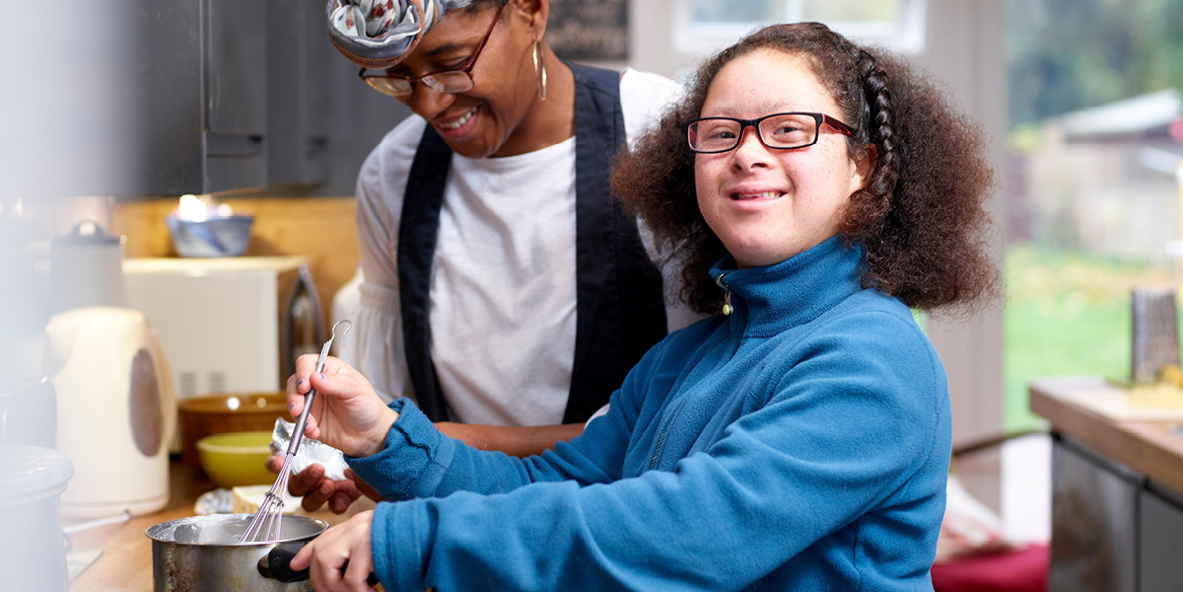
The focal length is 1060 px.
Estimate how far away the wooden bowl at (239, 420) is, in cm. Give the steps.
Endpoints: (178, 417), (287, 417)
True size ≈ 17.2 cm
Size in pixels = 287 - 178 = 109 px
Depth = focal length × true size / size in pixels = 1060 × 17.2 / 109 = 167.3 cm
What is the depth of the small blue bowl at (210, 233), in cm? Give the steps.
Endpoints: (166, 222), (253, 223)
True size ≈ 21.0 cm
Size in pixels = √((253 - 166)² + (223 - 222)²) = 87 px
Depth = focal length × true size / size in pixels = 1060 × 21.0 / 87 = 255.9 cm
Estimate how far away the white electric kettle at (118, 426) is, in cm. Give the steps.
Endpoints: (105, 306), (129, 513)
True size ≈ 27.8 cm
Size in pixels = √((129 - 105)² + (513 - 306)²) = 208 px
Depth = focal length × true size / size in pixels = 1060 × 27.8 / 208 = 141.7 cm
